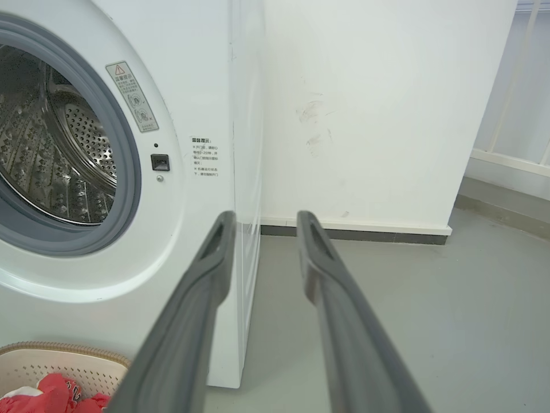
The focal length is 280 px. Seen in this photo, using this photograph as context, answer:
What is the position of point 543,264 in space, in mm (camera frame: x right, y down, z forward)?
(925, 201, 982)

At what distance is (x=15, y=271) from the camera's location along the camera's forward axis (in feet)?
1.520

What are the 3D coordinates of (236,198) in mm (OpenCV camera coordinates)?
(-51, -11, 370)

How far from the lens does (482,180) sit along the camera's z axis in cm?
150.0

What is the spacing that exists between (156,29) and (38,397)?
526mm

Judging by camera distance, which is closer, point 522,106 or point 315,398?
point 315,398

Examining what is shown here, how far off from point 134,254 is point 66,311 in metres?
0.186

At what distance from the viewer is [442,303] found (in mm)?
812

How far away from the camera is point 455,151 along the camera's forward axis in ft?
3.064

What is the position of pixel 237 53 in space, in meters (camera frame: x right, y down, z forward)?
(-0.043, -0.177, 0.321)

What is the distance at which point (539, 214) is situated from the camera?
3.958 feet

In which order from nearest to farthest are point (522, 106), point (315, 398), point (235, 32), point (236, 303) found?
1. point (235, 32)
2. point (236, 303)
3. point (315, 398)
4. point (522, 106)

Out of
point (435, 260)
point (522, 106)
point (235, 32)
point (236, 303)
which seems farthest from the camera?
point (522, 106)

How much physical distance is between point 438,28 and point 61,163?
1098mm

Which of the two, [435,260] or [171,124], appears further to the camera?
[435,260]

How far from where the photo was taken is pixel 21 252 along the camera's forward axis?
17.55 inches

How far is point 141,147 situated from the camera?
352 millimetres

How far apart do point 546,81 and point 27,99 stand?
183.6 cm

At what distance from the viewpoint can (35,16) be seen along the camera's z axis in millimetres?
287

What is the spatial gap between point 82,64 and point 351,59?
0.738m

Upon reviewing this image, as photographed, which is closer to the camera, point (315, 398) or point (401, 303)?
point (315, 398)

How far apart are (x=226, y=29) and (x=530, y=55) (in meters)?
1.519

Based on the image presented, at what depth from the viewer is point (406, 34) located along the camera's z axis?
2.615 feet
